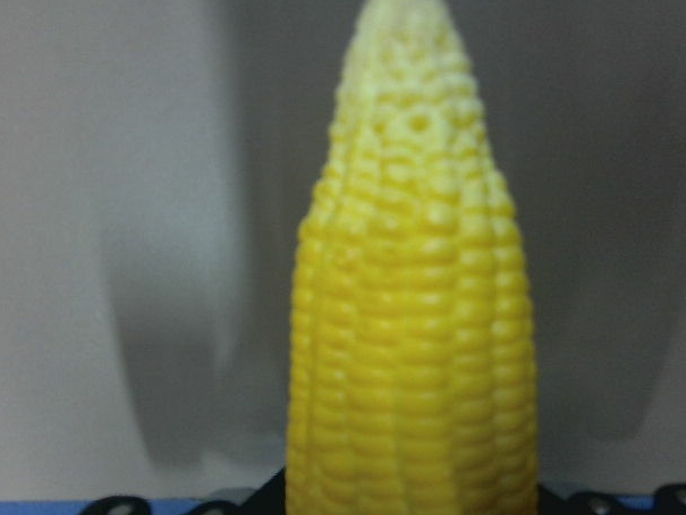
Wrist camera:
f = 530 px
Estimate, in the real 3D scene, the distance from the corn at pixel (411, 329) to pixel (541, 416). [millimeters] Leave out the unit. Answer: 76
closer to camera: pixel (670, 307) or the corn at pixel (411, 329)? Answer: corn at pixel (411, 329)
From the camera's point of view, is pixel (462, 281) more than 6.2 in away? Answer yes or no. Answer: No.
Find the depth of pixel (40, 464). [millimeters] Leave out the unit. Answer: 145
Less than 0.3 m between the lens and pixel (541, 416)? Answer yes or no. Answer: Yes.
